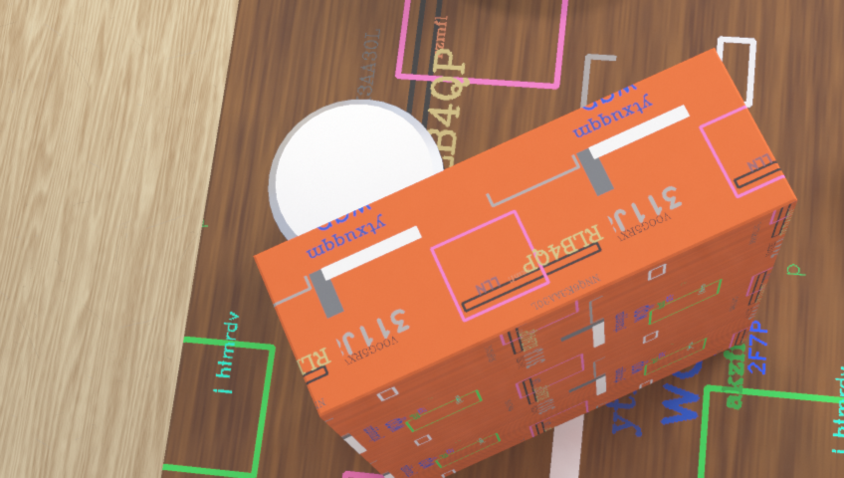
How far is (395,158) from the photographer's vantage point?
63.7cm

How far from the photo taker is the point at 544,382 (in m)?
0.606

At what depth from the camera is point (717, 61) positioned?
1.713 ft

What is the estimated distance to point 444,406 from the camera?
56.9 centimetres

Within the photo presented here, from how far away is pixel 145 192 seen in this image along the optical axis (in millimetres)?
1445

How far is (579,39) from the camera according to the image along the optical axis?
29.93 inches

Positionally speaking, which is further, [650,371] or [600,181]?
[650,371]

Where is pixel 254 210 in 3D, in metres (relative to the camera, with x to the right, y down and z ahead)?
(-0.082, -0.014, 0.756)

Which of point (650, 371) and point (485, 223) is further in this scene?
point (650, 371)

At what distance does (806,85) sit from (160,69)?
863 millimetres

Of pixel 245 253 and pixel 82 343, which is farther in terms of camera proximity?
pixel 82 343

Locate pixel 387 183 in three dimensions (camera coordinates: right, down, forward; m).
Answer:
(-0.014, -0.023, 0.634)

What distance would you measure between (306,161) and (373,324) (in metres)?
0.147

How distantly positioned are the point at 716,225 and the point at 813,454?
225mm

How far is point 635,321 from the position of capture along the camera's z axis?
1.875 feet

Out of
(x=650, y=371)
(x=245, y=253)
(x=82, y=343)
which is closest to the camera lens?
(x=650, y=371)

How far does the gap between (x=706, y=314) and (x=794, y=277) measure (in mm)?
117

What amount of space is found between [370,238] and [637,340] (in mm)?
139

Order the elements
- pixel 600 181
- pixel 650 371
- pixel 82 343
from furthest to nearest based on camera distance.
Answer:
pixel 82 343, pixel 650 371, pixel 600 181

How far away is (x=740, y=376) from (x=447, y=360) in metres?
0.241

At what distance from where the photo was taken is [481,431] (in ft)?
2.110

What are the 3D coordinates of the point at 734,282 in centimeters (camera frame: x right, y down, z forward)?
(11.8, 1.6, 58.1)

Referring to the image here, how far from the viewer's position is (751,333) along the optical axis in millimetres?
709
